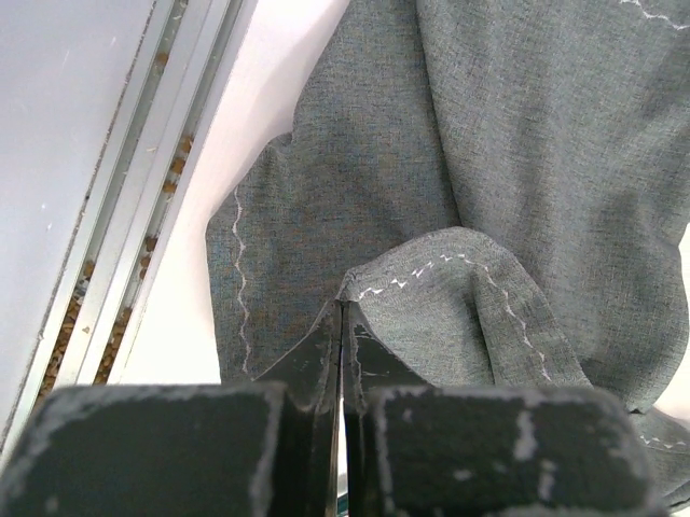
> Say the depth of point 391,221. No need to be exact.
0.26 m
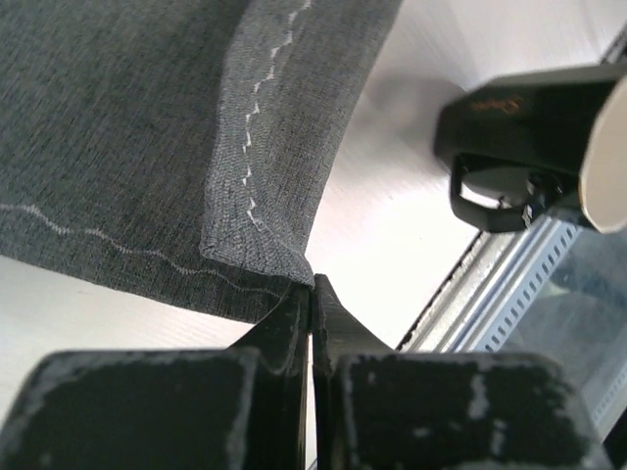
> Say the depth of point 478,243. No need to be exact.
0.33 m
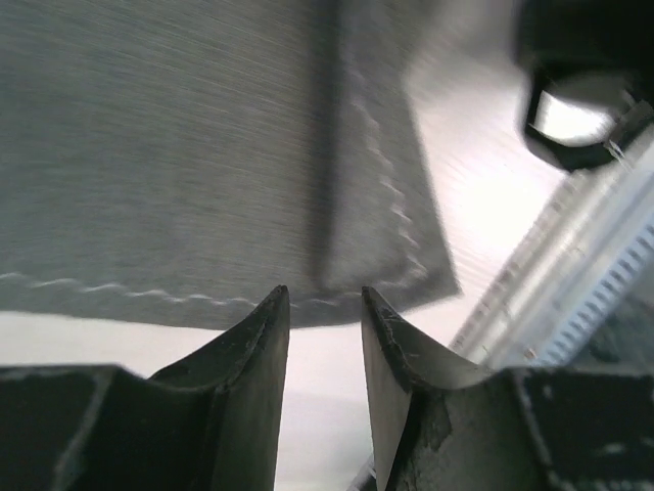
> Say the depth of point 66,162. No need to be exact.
0.18 m
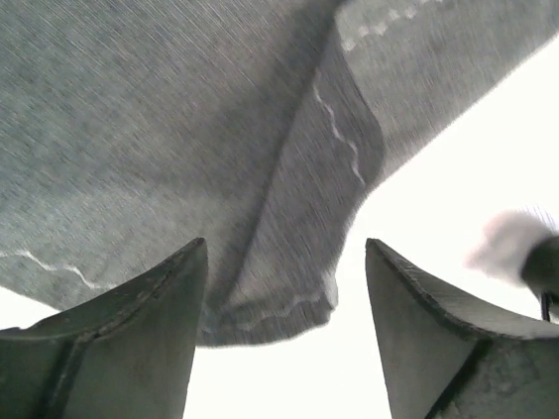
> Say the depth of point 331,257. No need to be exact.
0.21 m
